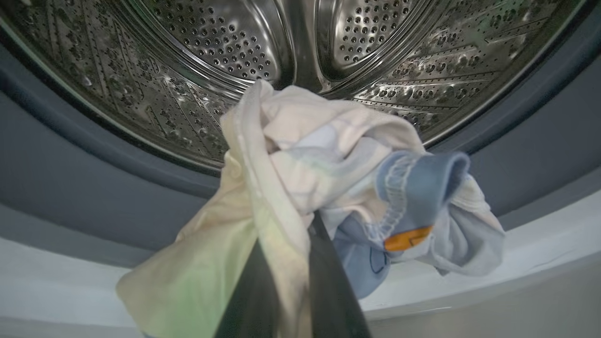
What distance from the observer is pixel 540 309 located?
0.414 meters

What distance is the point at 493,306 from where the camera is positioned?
41.7cm
